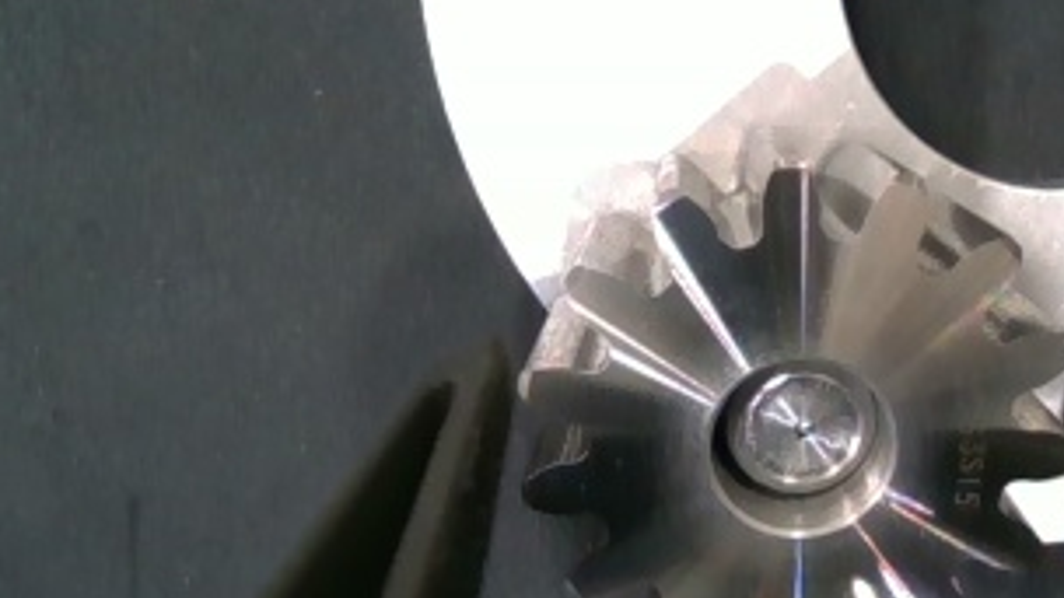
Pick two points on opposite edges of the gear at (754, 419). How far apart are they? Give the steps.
Real span ≈ 4.8 cm
Endpoints: (559, 426), (1052, 409)
Apparent span = √((1052 - 559)² + (426 - 409)²) = 493 px
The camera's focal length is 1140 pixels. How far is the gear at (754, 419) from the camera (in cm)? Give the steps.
Depth = focal length · real span / apparent span = 1140 · 4.8 / 493 = 11.1 cm
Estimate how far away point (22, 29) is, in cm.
12.8
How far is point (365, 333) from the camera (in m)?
0.141
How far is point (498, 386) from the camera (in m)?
0.118
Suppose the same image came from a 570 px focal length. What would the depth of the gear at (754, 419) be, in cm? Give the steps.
Depth = focal length · real span / apparent span = 570 · 4.8 / 493 = 5.5 cm
